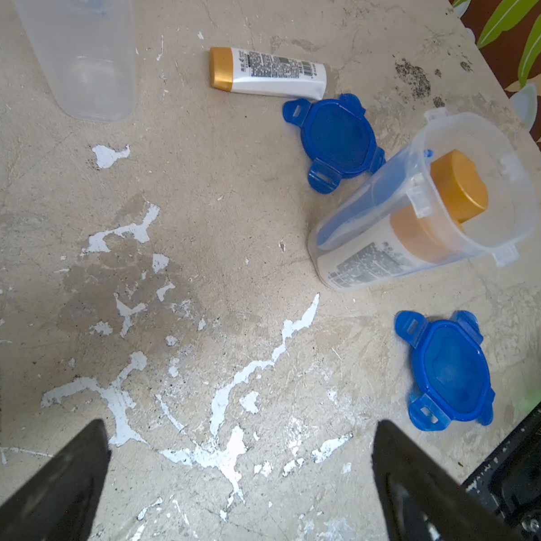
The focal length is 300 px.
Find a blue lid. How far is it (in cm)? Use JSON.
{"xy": [338, 138], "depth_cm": 32.3}
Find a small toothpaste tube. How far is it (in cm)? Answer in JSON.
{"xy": [248, 72], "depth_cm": 29.0}
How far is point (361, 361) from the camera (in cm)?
27.6
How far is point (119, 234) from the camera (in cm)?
24.6
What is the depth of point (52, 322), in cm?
21.8
